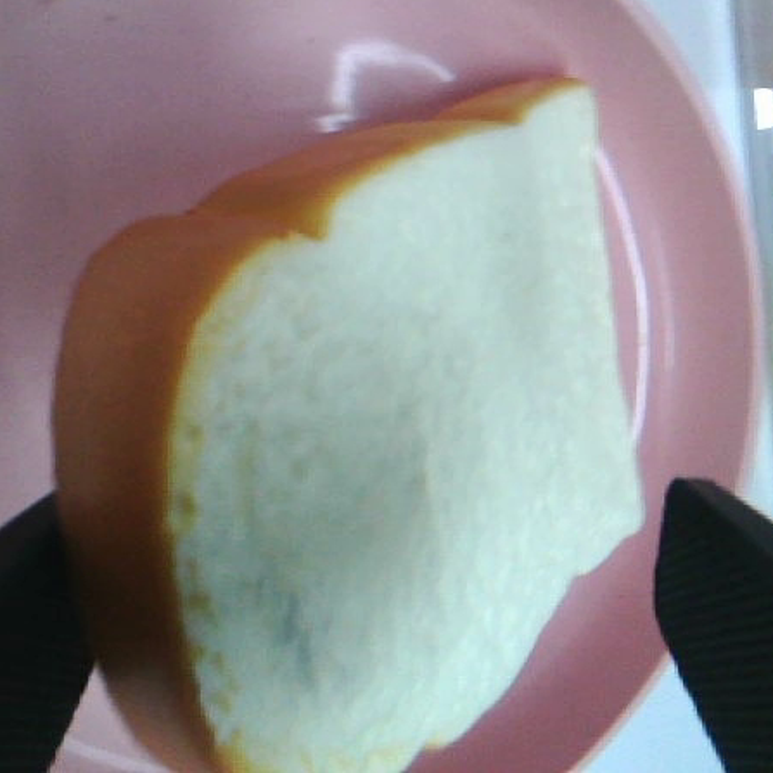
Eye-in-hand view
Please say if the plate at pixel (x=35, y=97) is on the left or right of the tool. Left.
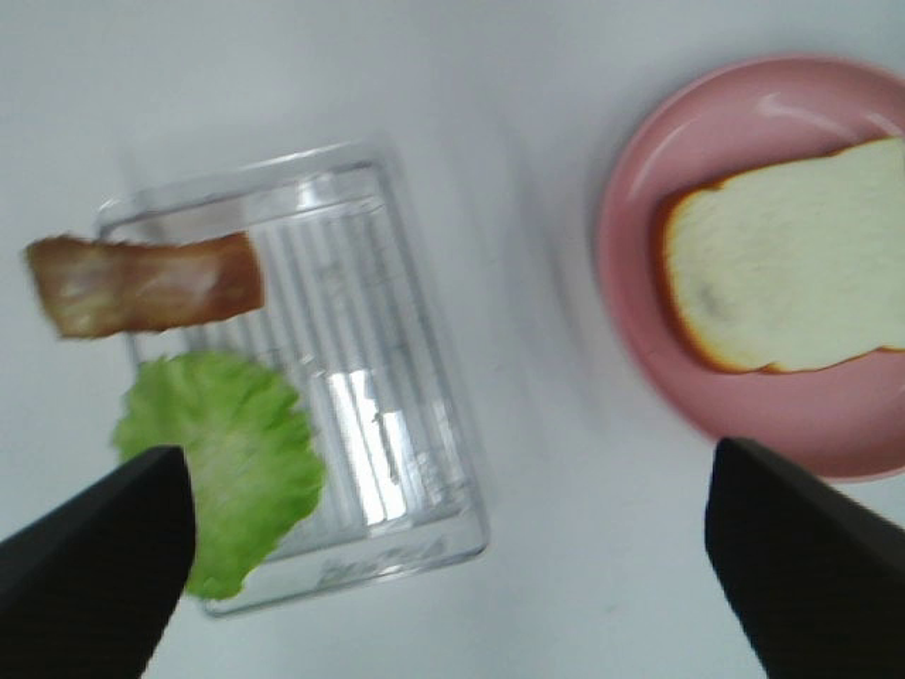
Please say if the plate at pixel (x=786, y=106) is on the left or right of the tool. Right.
